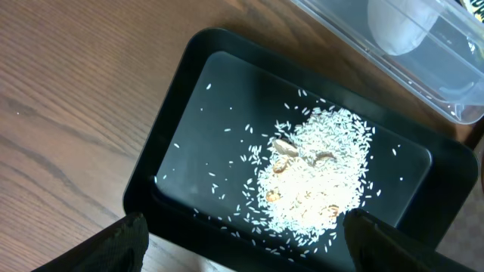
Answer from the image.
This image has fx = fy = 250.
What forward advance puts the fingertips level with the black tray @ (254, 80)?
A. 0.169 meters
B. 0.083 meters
A.
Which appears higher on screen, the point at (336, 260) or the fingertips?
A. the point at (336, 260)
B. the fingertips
B.
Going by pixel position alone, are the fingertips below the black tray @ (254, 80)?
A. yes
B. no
A.
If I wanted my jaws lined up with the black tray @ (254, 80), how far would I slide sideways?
0.011 meters to the right
